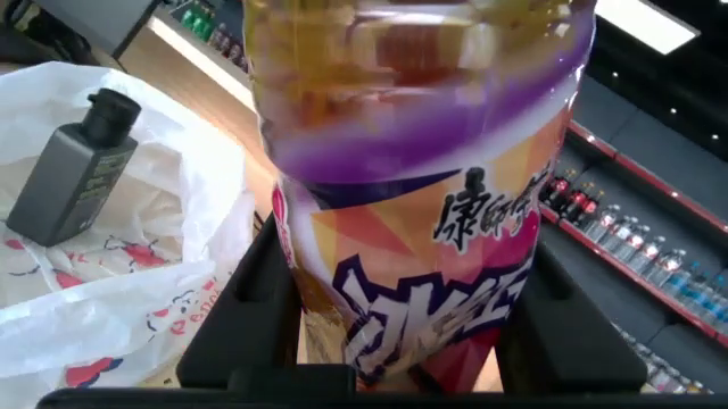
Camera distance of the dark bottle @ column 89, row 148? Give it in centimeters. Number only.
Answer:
28.8
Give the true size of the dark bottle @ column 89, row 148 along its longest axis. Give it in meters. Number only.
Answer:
0.141
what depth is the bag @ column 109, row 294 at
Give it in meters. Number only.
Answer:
0.222
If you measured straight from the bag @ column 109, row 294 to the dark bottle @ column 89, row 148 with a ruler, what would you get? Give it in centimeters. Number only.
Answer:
13.2
